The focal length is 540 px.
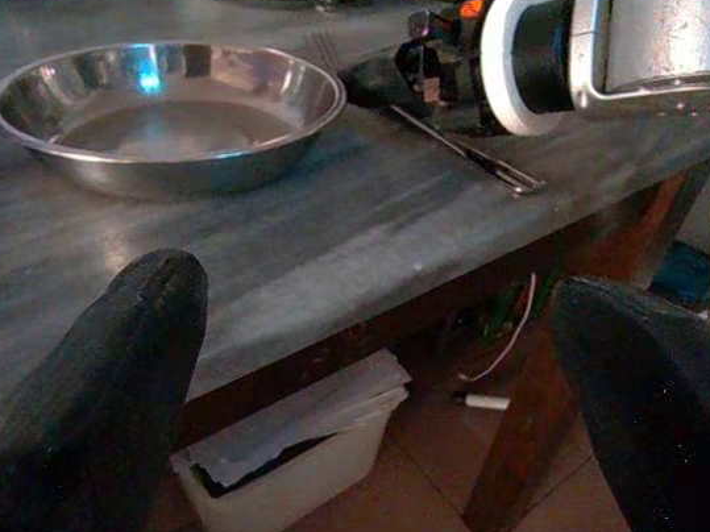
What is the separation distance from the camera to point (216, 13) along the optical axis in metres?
0.468

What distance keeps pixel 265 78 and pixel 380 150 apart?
85 millimetres

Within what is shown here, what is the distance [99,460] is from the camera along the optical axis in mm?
60

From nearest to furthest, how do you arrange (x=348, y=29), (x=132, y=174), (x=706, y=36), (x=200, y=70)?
(x=706, y=36) < (x=132, y=174) < (x=200, y=70) < (x=348, y=29)

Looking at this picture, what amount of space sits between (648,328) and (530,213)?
15.1 cm

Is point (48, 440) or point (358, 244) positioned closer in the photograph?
point (48, 440)

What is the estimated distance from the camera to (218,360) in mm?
156

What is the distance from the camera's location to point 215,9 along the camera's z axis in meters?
0.476

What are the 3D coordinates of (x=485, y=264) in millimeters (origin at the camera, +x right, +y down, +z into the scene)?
(52, -1, 217)

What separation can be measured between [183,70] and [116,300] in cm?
24.5

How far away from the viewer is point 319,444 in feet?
2.304

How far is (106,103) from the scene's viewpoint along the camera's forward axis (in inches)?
10.38

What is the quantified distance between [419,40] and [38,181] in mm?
180

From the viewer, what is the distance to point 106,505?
63 mm

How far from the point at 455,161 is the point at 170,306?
0.193 m

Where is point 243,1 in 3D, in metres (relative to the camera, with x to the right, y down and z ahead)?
(-0.109, -0.257, 0.506)

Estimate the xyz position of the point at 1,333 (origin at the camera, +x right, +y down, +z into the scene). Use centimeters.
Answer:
(-10.3, 2.0, 15.2)

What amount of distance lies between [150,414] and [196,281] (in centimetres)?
2.6

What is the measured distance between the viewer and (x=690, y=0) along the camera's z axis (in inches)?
6.50

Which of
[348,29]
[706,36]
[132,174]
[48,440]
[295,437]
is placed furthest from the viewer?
[295,437]

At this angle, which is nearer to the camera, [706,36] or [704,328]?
[704,328]

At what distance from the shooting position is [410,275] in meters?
0.194
